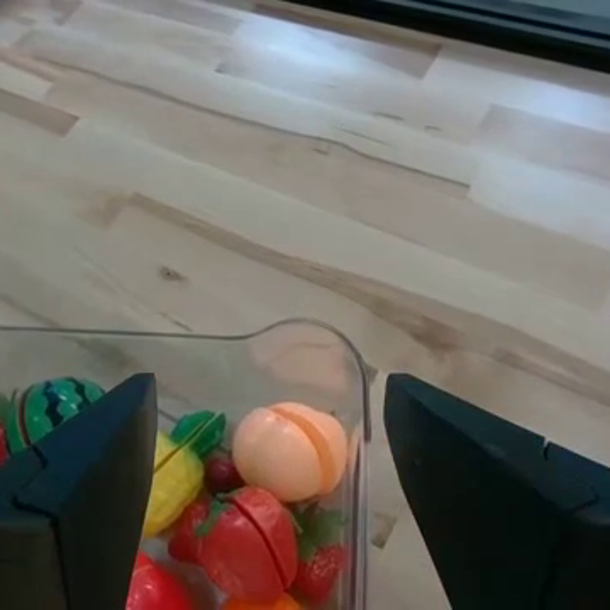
What depth would a depth sensor at the camera report for the yellow fruit at column 177, row 480 in centimeters? The camera's distance to the yellow fruit at column 177, row 480 comes out to 28.7 centimeters.
In gripper-forward terms, how far away is the small red strawberry at column 185, row 543 from the tips in centimeters? The approach depth from the fingertips to the small red strawberry at column 185, row 543 is about 12.2 centimeters.
How far is the fingertip position from the red tomato at column 248, row 532 in centimeters? Distance from the claw tips to the red tomato at column 248, row 532 is estimated at 16.2 centimeters.
Which direction, up or down in its own view, must the hand go to point right at the yellow fruit at column 177, row 480? Per the wrist feed, pointing the jaws at the yellow fruit at column 177, row 480 needs a move down.
Check whether the yellow fruit at column 177, row 480 lies right of the TCP. Write 1 for yes and 0 for no. 0
What's the gripper-frame vertical offset between the gripper's line and the small red strawberry at column 185, row 543 in centimeters? In the eye-in-hand camera, the up/down gap between the gripper's aim and the small red strawberry at column 185, row 543 is 15.5 centimeters down.
